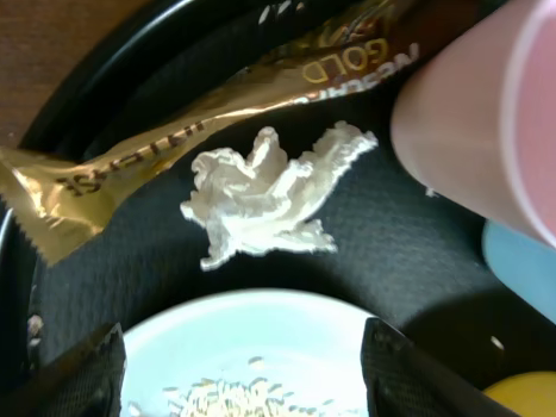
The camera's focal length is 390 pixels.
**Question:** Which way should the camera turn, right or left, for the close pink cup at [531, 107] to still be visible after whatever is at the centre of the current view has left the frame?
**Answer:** right

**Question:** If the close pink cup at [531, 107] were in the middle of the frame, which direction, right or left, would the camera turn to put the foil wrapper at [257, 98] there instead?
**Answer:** left

